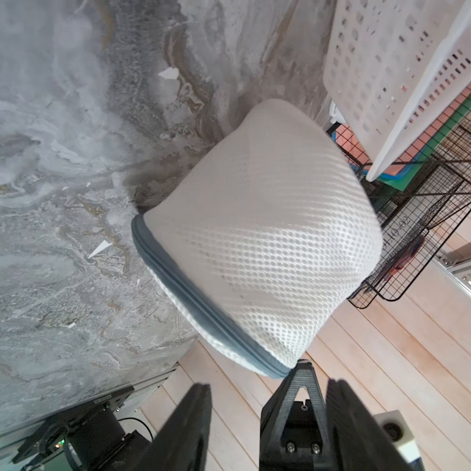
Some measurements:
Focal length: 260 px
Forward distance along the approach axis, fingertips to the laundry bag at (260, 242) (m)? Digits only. 0.077
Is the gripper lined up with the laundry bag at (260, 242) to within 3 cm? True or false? true
